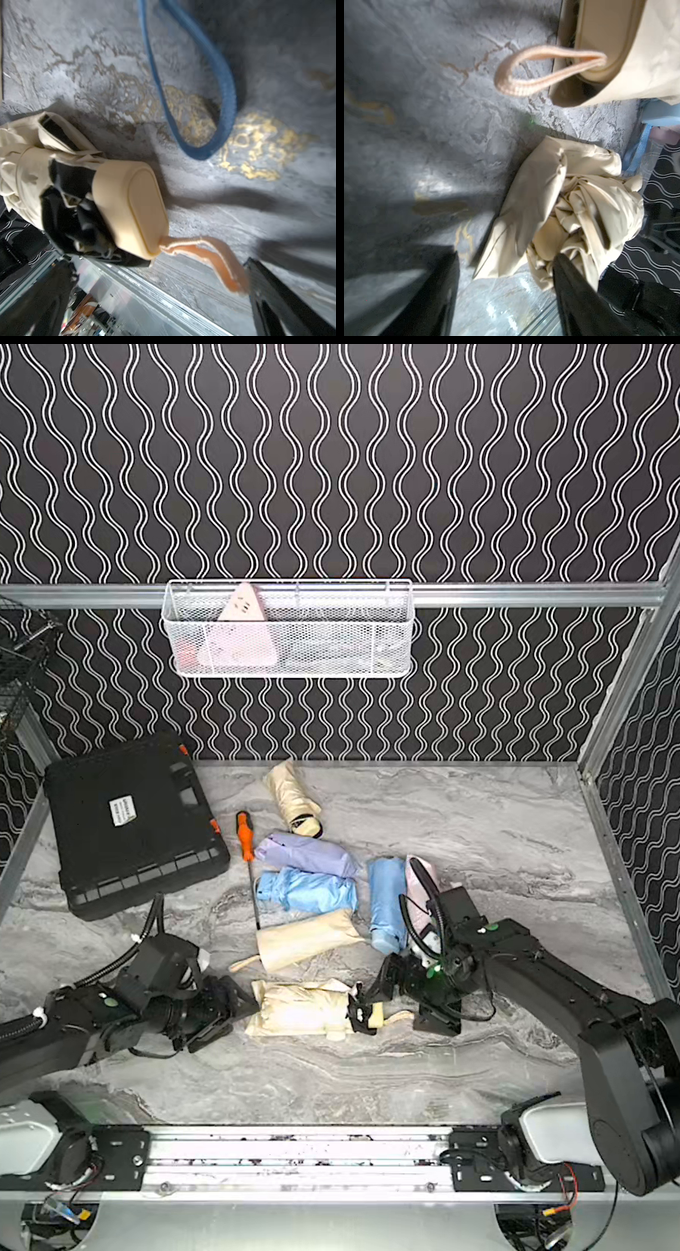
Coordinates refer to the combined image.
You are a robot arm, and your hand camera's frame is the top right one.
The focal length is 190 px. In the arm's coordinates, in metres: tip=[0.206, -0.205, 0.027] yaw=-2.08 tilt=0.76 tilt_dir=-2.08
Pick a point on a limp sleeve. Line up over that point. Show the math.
Limp sleeve: pixel (517, 215)
Going straight down, the gripper lands at: (489, 247)
Offset right in the image: about 0.014 m
Offset up in the image: about 0.017 m
Image right, in the arm's axes = (cos(yaw), sin(yaw)) = (cos(-2.08), sin(-2.08)) = (-0.487, -0.873)
Image up, in the arm's axes = (-sin(yaw), cos(yaw)) = (0.873, -0.487)
Move = offset right * image right + offset up * image up = 0.014 * (-0.487, -0.873) + 0.017 * (0.873, -0.487) = (0.008, -0.021) m
Goal = tip + move = (0.206, -0.205) + (0.008, -0.021) = (0.214, -0.226) m
Distance to move = sqrt(0.008^2 + (-0.021)^2) = 0.022 m
Already lined up (within 0.02 m)? 0.022 >= 0.02, so no
